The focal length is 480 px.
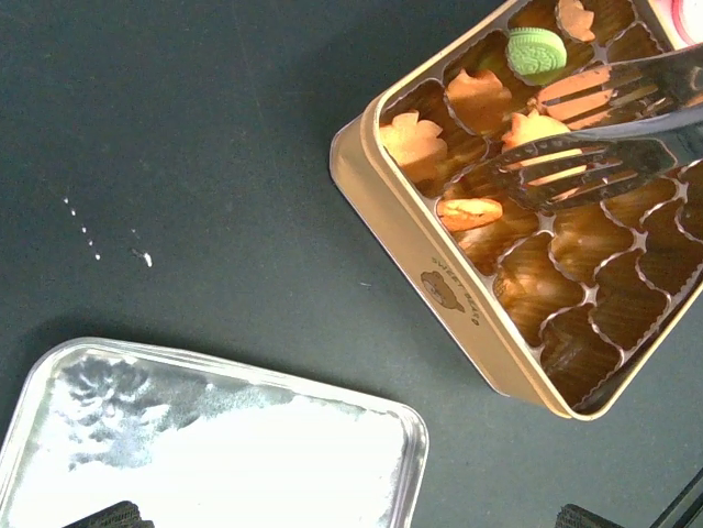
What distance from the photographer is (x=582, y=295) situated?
22.7 cm

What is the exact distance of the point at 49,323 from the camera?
7.77 inches

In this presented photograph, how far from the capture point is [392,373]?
0.25 metres

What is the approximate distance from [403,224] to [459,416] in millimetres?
118

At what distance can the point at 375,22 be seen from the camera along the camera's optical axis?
0.832ft

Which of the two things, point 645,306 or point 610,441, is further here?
point 610,441

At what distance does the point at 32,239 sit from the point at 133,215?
4.0 centimetres

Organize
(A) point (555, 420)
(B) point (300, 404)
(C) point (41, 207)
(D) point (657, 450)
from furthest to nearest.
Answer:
(D) point (657, 450)
(A) point (555, 420)
(B) point (300, 404)
(C) point (41, 207)

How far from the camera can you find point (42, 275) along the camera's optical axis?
19.7 centimetres

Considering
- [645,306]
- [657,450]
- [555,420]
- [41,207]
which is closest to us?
[41,207]

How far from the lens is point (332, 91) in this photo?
9.61 inches

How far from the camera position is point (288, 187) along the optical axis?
0.769 feet

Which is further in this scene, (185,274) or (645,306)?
(645,306)

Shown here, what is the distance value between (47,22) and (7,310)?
0.12m

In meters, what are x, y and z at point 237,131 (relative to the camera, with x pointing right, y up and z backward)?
(-0.054, 0.063, -0.227)

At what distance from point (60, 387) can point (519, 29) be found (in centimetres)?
26.0

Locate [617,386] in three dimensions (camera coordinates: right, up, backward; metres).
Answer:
(0.129, -0.060, -0.231)

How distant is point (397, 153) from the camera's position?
0.23m

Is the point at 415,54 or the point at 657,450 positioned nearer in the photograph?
the point at 415,54

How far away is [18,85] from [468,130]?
0.636 feet

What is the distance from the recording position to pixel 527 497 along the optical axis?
278 mm

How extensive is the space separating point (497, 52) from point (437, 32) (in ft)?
0.18

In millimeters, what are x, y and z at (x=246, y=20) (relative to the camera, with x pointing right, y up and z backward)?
(-51, 118, -230)
